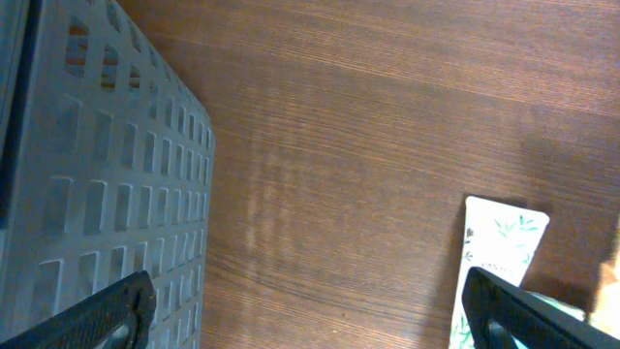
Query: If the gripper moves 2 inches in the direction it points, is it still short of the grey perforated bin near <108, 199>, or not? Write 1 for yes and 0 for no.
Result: 1
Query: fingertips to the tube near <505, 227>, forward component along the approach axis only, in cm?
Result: 20.3 centimetres
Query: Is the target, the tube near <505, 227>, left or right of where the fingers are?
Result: right
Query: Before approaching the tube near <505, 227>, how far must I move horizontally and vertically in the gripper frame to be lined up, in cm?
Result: right: 20.6 centimetres; down: 12.3 centimetres
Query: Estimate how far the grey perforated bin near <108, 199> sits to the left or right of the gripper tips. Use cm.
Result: left: 10.8 centimetres
